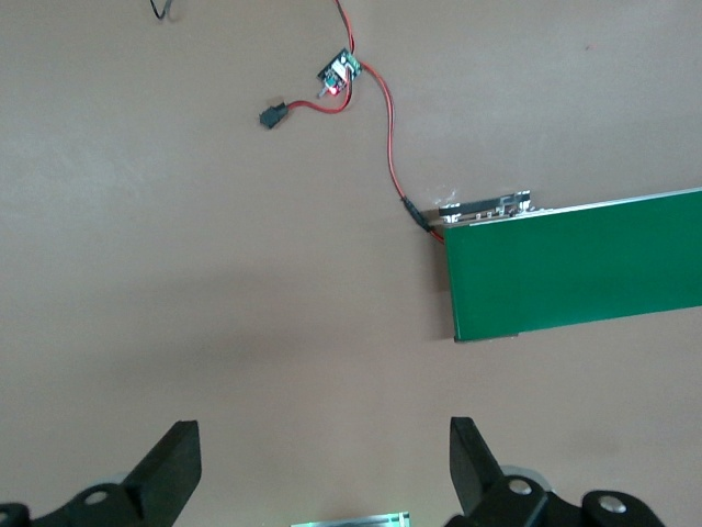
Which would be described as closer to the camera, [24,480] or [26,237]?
[26,237]

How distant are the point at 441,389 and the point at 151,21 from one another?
0.64m

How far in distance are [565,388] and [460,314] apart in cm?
24.1

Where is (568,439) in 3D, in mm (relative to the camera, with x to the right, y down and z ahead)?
(334, 267, 658)

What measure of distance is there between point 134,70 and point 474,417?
68.6cm

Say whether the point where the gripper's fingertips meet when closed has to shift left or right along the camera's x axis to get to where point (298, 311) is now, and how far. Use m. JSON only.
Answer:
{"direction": "left", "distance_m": 0.070}

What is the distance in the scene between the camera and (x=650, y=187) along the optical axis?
0.58 metres

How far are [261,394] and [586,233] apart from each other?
0.50 metres

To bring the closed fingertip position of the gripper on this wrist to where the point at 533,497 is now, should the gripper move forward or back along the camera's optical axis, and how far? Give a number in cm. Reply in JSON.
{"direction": "back", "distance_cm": 6.4}

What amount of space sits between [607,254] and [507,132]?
0.20 meters

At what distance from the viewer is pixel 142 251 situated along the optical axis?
0.60m

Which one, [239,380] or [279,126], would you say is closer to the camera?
[279,126]

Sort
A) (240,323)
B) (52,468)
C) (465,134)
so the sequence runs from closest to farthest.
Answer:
(465,134) → (240,323) → (52,468)

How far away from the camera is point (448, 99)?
557mm

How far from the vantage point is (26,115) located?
0.56m

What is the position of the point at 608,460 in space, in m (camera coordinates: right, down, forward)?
(0.401, 0.304, 0.666)

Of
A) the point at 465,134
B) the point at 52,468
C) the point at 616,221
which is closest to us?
the point at 616,221

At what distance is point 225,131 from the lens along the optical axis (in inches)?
22.29

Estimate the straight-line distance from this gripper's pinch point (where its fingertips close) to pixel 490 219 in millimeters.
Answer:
420

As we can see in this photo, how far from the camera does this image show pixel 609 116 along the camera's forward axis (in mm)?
561

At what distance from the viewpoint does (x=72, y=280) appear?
608 millimetres

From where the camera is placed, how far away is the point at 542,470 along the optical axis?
669 millimetres

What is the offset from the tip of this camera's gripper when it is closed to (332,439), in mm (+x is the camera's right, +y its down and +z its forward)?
(-23, 204, 495)

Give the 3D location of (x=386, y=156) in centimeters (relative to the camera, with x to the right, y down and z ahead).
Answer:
(4.3, -15.1, 57.3)

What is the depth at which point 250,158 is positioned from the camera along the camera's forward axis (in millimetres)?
573

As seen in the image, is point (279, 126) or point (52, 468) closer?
point (279, 126)

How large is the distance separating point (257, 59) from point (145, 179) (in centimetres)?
22.1
